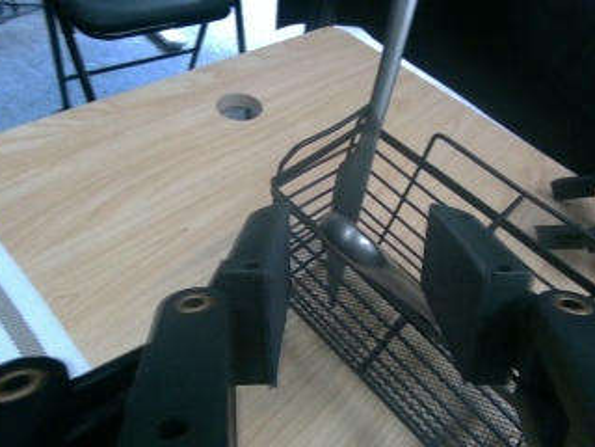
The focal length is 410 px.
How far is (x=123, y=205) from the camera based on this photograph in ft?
1.129

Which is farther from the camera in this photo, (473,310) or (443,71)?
(443,71)

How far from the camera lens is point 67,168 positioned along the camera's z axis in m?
0.363

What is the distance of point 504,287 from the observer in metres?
0.073

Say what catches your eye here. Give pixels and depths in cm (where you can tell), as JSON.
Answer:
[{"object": "black wire basket", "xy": [387, 345]}, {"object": "long grey utensil", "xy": [374, 112], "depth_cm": 23.5}]

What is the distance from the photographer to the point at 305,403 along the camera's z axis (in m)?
0.262

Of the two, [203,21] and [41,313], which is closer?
[41,313]

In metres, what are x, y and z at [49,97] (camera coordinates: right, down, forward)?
(-0.793, -0.402, 1.337)

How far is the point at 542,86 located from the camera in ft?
3.836

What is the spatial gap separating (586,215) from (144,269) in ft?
1.448

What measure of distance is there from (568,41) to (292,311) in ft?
3.969

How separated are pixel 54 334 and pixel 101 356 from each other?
0.035 meters

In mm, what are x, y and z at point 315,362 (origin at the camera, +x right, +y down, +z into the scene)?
(13, 96, 280)

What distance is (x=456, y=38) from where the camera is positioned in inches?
51.96

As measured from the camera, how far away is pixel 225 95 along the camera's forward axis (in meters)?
0.458

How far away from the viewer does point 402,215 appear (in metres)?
0.380

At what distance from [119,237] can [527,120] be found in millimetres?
1325

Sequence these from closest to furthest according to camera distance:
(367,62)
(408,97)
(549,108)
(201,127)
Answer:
1. (201,127)
2. (408,97)
3. (367,62)
4. (549,108)
